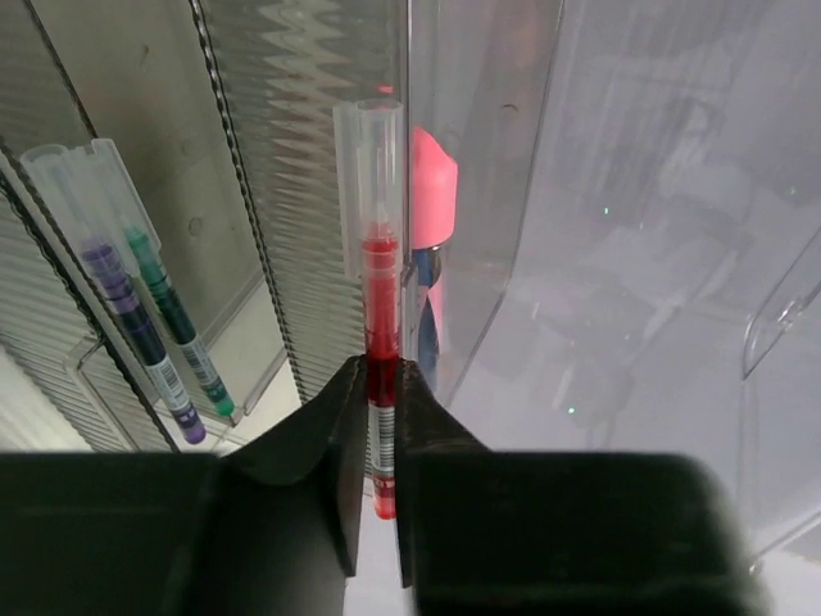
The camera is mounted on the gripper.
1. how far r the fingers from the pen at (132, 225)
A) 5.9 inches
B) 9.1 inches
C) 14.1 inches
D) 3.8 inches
D
